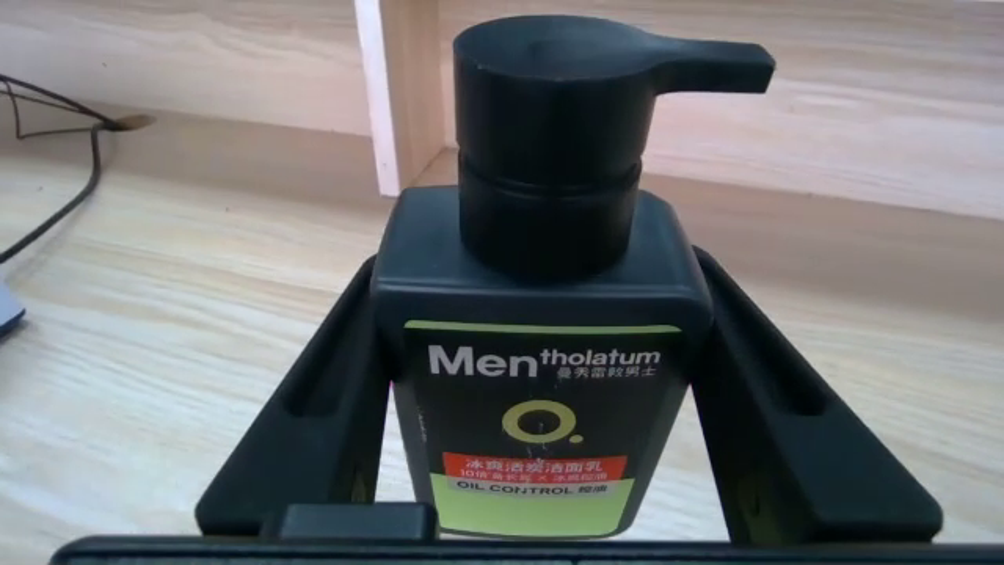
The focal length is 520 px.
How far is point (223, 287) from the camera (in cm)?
31.5
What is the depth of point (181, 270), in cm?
32.9
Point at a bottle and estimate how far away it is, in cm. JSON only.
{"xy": [542, 300], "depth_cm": 8.7}
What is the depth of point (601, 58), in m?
0.075
